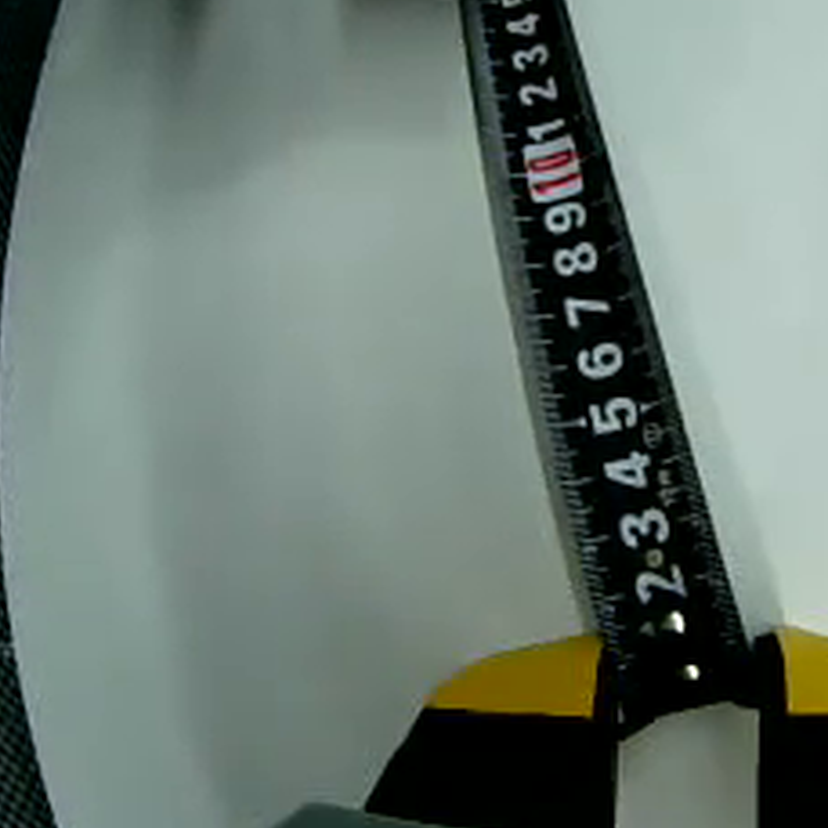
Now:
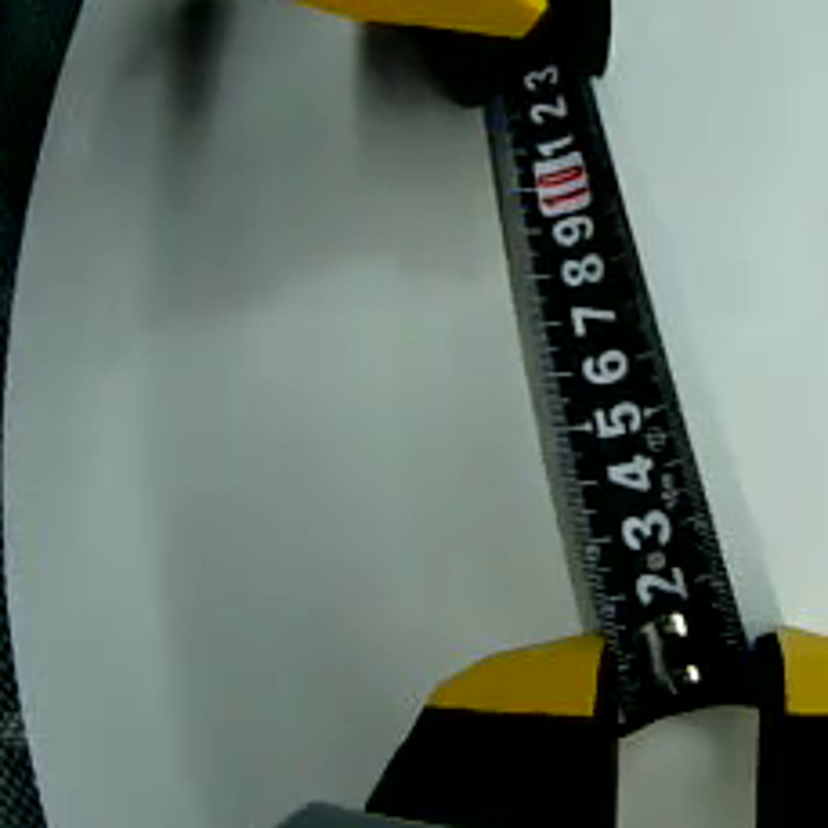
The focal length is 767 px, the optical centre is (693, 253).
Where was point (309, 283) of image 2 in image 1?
[287, 159]
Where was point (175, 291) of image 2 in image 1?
[162, 175]
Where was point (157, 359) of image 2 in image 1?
[142, 238]
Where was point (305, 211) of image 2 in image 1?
[287, 96]
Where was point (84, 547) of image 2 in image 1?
[63, 422]
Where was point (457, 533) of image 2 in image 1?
[413, 383]
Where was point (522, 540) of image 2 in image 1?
[475, 388]
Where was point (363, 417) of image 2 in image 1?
[331, 277]
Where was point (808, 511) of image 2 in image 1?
[752, 362]
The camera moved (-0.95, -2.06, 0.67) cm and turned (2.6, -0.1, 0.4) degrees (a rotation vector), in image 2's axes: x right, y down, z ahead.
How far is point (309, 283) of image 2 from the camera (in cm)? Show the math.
In image 1: (287, 159)
Lens distortion: too large to triangulate
Estimated depth ≈ 15.4 cm
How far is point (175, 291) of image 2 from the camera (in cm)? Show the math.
In image 1: (162, 175)
Lens distortion: too large to triangulate
Estimated depth ≈ 15.5 cm
